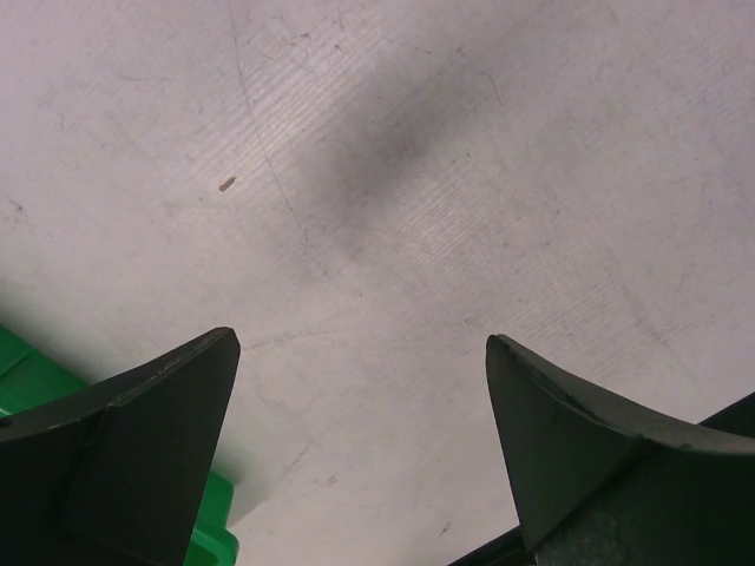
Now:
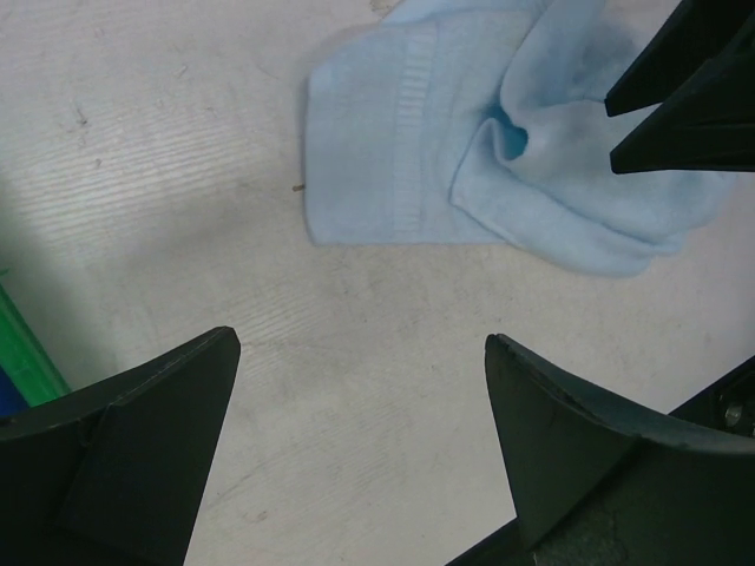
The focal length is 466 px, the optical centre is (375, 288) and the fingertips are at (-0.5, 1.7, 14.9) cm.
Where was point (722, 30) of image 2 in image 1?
out of view
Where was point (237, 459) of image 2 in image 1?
[287, 439]
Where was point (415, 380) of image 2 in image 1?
[448, 339]
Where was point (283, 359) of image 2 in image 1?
[289, 352]
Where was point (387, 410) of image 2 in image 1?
[424, 376]
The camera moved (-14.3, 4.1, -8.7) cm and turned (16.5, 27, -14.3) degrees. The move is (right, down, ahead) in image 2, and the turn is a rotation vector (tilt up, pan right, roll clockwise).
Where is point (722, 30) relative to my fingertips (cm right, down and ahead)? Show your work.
Same point in image 1: out of view, so can't triangulate
Depth ~ 24.5 cm
Right of the camera ~ 18.5 cm
Down from the camera ~ -13.8 cm
Offset = (right, down, depth) - fingertips = (18.5, -13.8, 24.5) - (-0.5, 1.7, 14.9) = (19.0, -15.5, 9.6) cm
Would the fingertips close on that exact spot? no
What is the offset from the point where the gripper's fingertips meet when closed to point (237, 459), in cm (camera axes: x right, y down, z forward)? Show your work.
Same point in image 1: (287, 439)
Lens distortion: small
Without the rotation = (287, 439) rotated by (-16.5, -27, 14.3) degrees = (-109, 607)
Parallax in x = -109 - 237 = -346 px
Pixels from centre = -109 - 375 = -484 px
Depth = (focal length * move right - pixels from centre * move ahead) / parallax = (466 * (-14.3) - (-484) * (-8.7)) / (-346) = (-6663.8 - 4210.8) / (-346) = -10874.6 / (-346) = 31.4 cm
Right of the camera ~ -9.4 cm
Down from the camera ~ 11.7 cm
Offset = (right, down, depth) - fingertips = (-9.4, 11.7, 31.4) - (-0.5, 1.7, 14.9) = (-8.9, 10.0, 16.5) cm
Would the fingertips close on that exact spot? no
